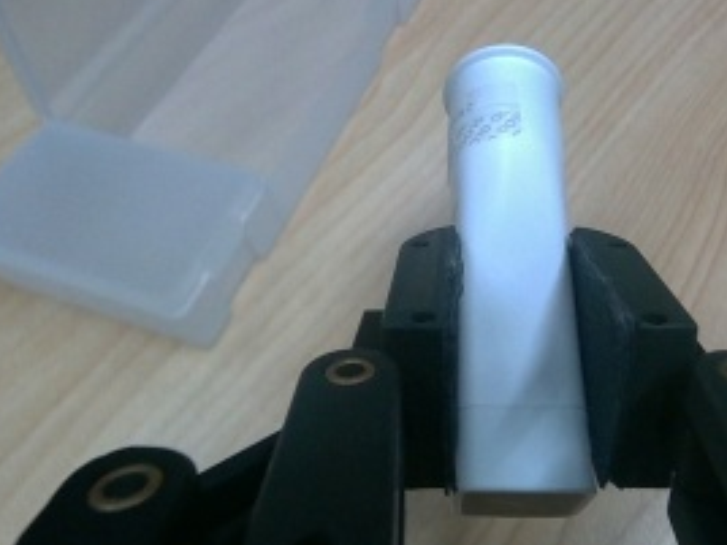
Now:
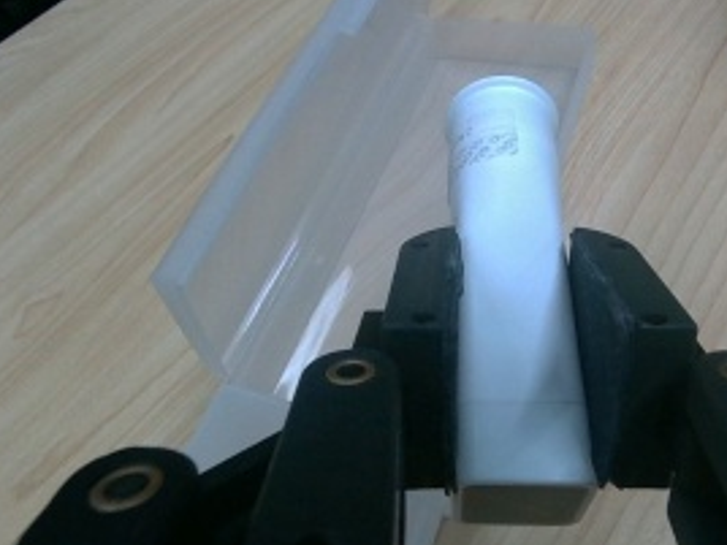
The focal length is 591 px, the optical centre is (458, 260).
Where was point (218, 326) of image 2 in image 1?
[27, 27]
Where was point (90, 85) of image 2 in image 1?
out of view
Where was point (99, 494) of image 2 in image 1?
on the gripper
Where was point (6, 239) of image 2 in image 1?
out of view
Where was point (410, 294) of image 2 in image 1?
on the gripper
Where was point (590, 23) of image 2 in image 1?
out of view
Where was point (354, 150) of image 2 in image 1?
out of view
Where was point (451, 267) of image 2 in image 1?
on the gripper
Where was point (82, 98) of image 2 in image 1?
out of view
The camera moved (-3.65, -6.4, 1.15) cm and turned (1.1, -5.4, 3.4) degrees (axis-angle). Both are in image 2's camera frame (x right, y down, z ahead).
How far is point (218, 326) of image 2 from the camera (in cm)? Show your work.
Same point in image 1: (27, 27)
Lens distortion: small
Without the rotation = (27, 27) rotated by (-1.1, 5.4, -3.4) degrees = (98, 76)
Shift in y = 76 - 326 = -250 px
Pixels from centre = 76 - 260 = -184 px
Depth = (focal length · move down - pixels from centre · move ahead) / shift = (591 · (-6.4) - (-184) · 1.15) / (-250) = (-3782.4 - (-211.6)) / (-250) = -3570.8 / (-250) = 14.3 cm
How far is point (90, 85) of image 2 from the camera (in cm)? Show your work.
Same point in image 1: out of view, so can't triangulate
Estimated depth ≈ 30.0 cm
